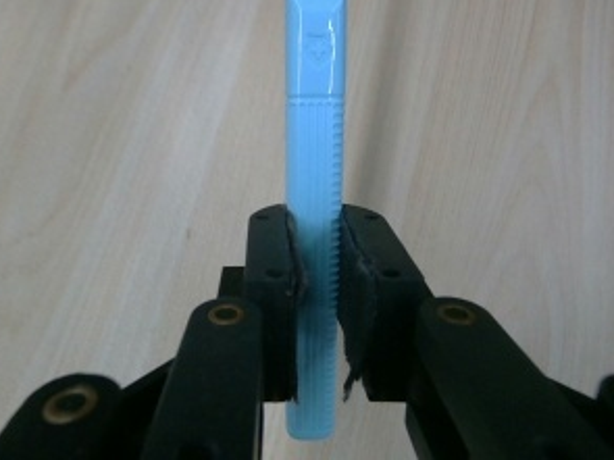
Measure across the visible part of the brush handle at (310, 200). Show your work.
Physical size ≈ 1.0 cm
Edges: (286, 200), (340, 200)
Size in pixels = 340 - 286 = 54 px
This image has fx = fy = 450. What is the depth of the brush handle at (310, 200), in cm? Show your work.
Distance from the camera = focal length * physical size / size in pixels = 450 * 1.0 / 54 = 8.3 cm
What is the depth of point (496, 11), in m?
0.200
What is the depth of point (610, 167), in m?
0.182
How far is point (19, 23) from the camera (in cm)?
20.2
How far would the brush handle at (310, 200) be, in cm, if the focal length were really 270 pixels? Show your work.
Distance from the camera = focal length * physical size / size in pixels = 270 * 1.0 / 54 = 5.0 cm
